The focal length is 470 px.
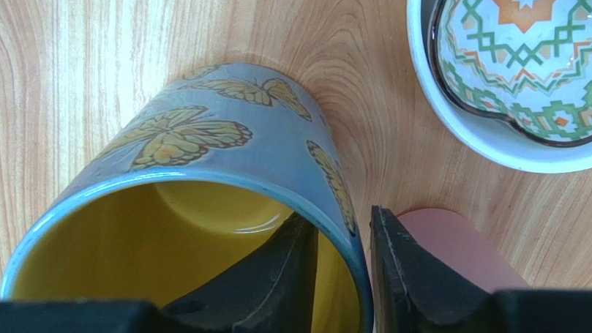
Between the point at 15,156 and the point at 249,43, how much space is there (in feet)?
0.376

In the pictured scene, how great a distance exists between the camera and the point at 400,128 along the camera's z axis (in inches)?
8.43

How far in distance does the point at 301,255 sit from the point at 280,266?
0.046ft

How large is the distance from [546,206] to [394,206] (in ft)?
0.264

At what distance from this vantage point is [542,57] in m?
0.184

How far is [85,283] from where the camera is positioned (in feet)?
0.479

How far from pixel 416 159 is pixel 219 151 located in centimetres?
13.2

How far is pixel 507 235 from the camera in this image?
0.239 metres

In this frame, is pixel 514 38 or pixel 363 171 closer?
pixel 514 38

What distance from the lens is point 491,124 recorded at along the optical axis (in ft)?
0.527

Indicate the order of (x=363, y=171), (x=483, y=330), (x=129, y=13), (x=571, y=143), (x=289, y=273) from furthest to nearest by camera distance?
1. (x=363, y=171)
2. (x=129, y=13)
3. (x=571, y=143)
4. (x=289, y=273)
5. (x=483, y=330)

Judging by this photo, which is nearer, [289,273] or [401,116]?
[289,273]

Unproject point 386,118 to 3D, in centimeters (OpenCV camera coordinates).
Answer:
(4.2, -2.2, 21.2)

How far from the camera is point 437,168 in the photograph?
0.223 m

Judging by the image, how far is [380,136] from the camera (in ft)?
0.708

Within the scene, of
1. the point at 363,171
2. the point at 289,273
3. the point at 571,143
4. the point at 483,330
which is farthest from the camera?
the point at 363,171

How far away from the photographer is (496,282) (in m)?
0.166

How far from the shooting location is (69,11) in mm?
193

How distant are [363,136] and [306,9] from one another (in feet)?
0.201

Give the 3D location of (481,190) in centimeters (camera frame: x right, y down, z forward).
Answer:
(9.3, 1.2, 22.8)

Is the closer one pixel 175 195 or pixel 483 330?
pixel 483 330

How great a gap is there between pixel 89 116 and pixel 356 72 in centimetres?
11.6

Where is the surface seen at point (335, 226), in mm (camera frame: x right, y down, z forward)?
(10, 14, 110)
